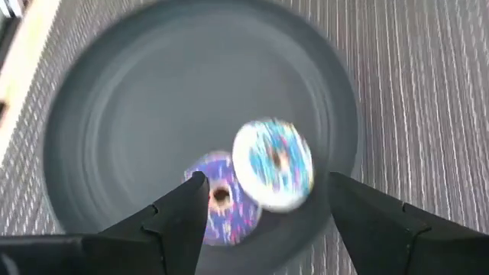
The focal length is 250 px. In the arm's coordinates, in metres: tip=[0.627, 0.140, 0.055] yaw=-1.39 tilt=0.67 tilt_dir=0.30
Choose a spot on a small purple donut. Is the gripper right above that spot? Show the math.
Small purple donut: pixel (234, 212)
Where the gripper would land: (269, 188)
Gap right in the image ~ -0.018 m
Gap up in the image ~ -0.012 m
Image right, in the arm's axes = (cos(yaw), sin(yaw)) = (cos(-1.39), sin(-1.39)) = (0.180, -0.984)
Image up, in the arm's axes = (-sin(yaw), cos(yaw)) = (0.984, 0.180)
Move = gap right * image right + gap up * image up = -0.018 * (0.180, -0.984) + (-0.012) * (0.984, 0.180) = (-0.015, 0.016) m
New position = tip + move = (0.627, 0.140) + (-0.015, 0.016) = (0.612, 0.156) m
Distance to move = sqrt((-0.015)**2 + 0.016**2) = 0.022 m
Lined up (within 0.02 m)? 0.022 >= 0.02, so no
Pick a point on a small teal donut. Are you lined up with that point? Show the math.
Small teal donut: pixel (272, 160)
Where the gripper would land: (269, 188)
Gap right in the image ~ 0.003 m
Gap up in the image ~ 0.014 m
Image right, in the arm's axes = (cos(yaw), sin(yaw)) = (cos(-1.39), sin(-1.39)) = (0.180, -0.984)
Image up, in the arm's axes = (-sin(yaw), cos(yaw)) = (0.984, 0.180)
Move = gap right * image right + gap up * image up = 0.003 * (0.180, -0.984) + 0.014 * (0.984, 0.180) = (0.014, 0.000) m
New position = tip + move = (0.627, 0.140) + (0.014, 0.000) = (0.641, 0.140) m
Distance to move = sqrt(0.014**2 + 0.000**2) = 0.014 m
Lined up (within 0.02 m)? 0.014 < 0.02, so yes
